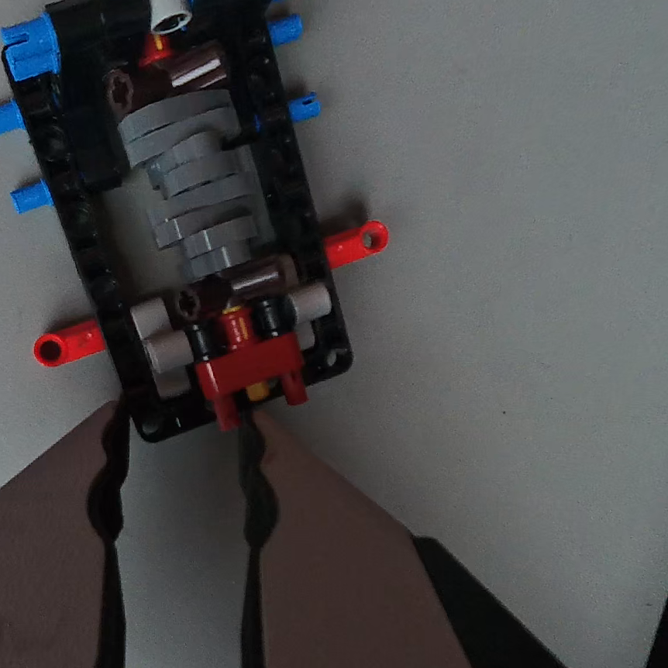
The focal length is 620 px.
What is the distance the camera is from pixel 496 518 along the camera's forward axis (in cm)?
19.7

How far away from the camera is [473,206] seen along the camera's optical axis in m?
0.190

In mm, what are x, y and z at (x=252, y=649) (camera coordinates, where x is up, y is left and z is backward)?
(-39, 10, -70)

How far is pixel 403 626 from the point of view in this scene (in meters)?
0.077

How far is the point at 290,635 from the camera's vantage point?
0.238ft

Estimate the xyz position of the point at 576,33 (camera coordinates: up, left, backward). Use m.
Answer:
(0.072, -0.057, -0.203)

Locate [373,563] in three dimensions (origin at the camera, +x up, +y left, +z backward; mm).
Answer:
(-33, -5, -88)

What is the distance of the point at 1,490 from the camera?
0.298ft

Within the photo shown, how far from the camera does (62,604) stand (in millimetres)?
71

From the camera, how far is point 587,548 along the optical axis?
0.212 m

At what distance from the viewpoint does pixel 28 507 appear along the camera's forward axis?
0.088m

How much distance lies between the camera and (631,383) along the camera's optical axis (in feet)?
0.712
